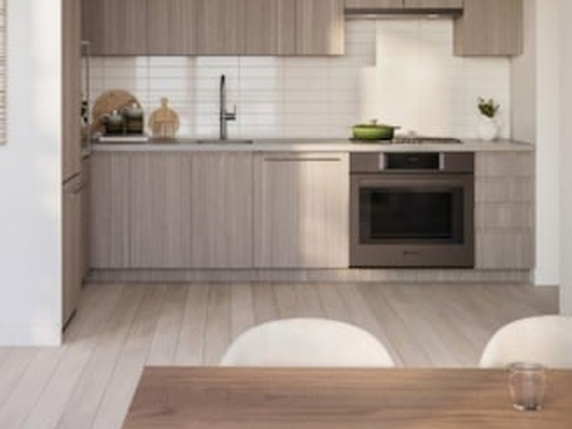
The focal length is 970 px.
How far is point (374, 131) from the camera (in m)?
6.57
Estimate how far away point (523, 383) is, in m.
1.76
